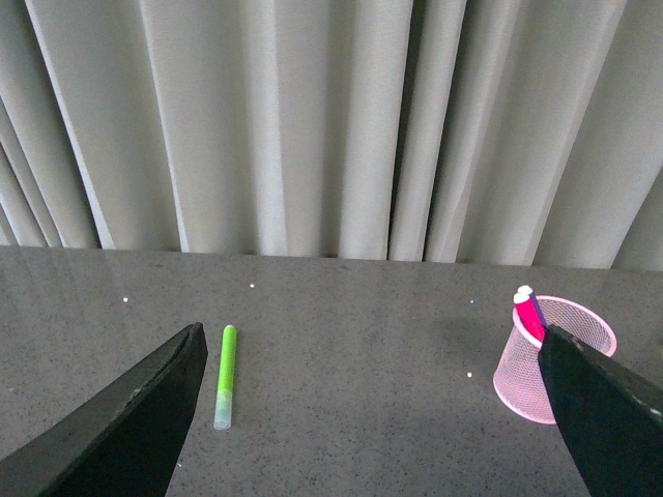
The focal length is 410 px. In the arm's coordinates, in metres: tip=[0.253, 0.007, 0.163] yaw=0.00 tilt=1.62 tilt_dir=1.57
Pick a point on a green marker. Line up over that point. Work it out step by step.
Green marker: pixel (226, 368)
Where the gripper would land: below the picture
Offset right in the picture ≈ -0.114 m
Offset up in the picture ≈ 0.255 m
Picture right, in the arm's axes = (cos(yaw), sin(yaw)) = (cos(0.00), sin(0.00)) = (1.000, 0.000)
Picture up, in the arm's axes = (-sin(yaw), cos(yaw)) = (0.000, 1.000)
Move = offset right × picture right + offset up × picture up = -0.114 × (1.000, 0.000) + 0.255 × (0.000, 1.000) = (-0.114, 0.255) m
New position = tip + move = (0.253, 0.007) + (-0.114, 0.255) = (0.139, 0.262) m
Length of the move = √((-0.114)² + 0.255²) = 0.279 m
Lined up already (within 0.02 m)? 0.279 ≥ 0.02, so no
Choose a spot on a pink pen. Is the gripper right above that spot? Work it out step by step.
Pink pen: pixel (525, 310)
Where the gripper would land: below the picture
Offset right in the picture ≈ 0.185 m
Offset up in the picture ≈ 0.251 m
Picture right, in the arm's axes = (cos(yaw), sin(yaw)) = (cos(0.00), sin(0.00)) = (1.000, 0.000)
Picture up, in the arm's axes = (-sin(yaw), cos(yaw)) = (0.000, 1.000)
Move = offset right × picture right + offset up × picture up = 0.185 × (1.000, 0.000) + 0.251 × (0.000, 1.000) = (0.185, 0.251) m
New position = tip + move = (0.253, 0.007) + (0.185, 0.251) = (0.438, 0.258) m
Length of the move = √(0.185² + 0.251²) = 0.312 m
Lined up (within 0.02 m)? 0.312 ≥ 0.02, so no
